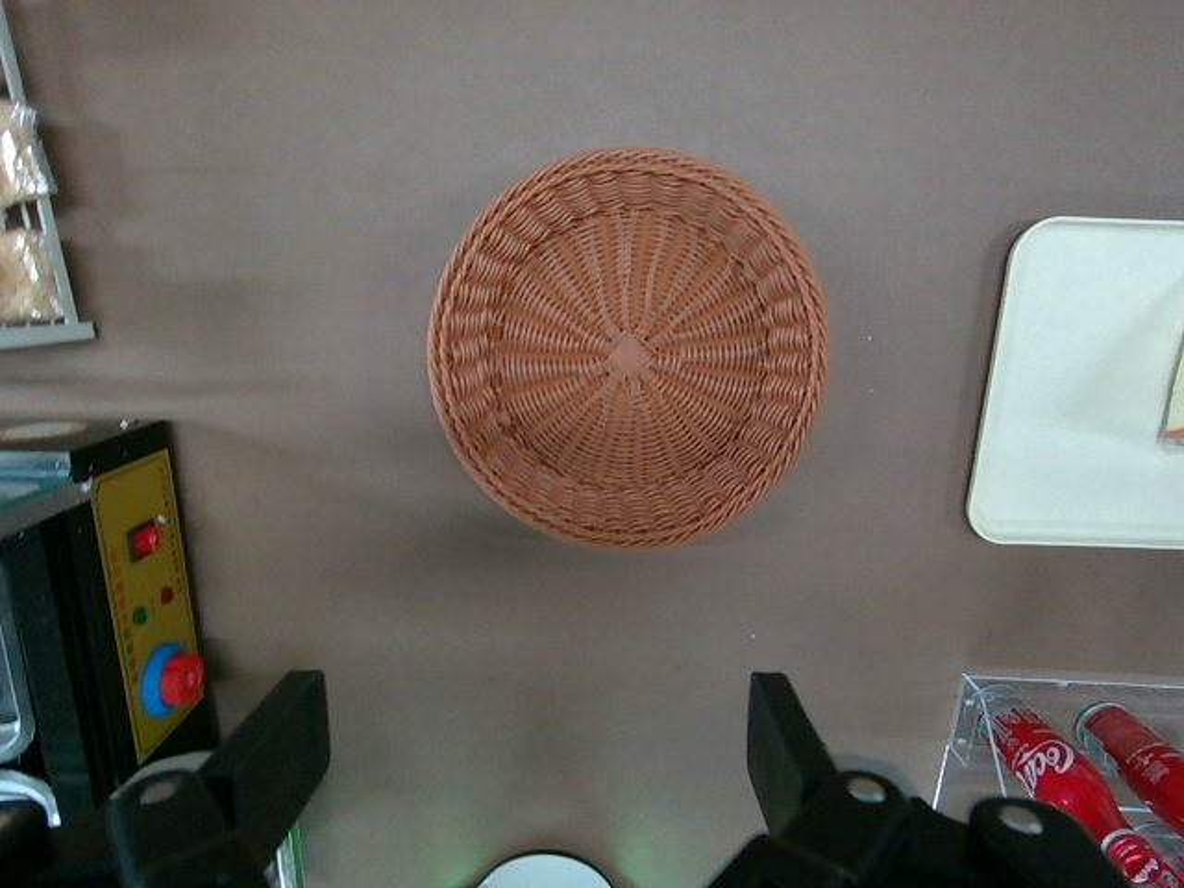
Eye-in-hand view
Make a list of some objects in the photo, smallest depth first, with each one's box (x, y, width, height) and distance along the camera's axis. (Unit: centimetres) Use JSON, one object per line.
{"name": "black yellow machine", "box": [0, 422, 218, 399], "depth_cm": 51.0}
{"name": "plastic wrapped bread", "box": [0, 229, 63, 95], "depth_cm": 53.5}
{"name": "gray metal rack", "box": [0, 2, 94, 348], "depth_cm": 54.3}
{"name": "red soda bottle", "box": [980, 684, 202, 204], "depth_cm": 55.8}
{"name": "brown wicker basket", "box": [427, 148, 400, 400], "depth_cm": 56.7}
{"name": "red soda bottle", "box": [1075, 703, 109, 131], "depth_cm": 58.2}
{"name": "white tray", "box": [968, 218, 216, 330], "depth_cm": 59.4}
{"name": "clear plastic bin", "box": [932, 673, 252, 191], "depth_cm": 67.4}

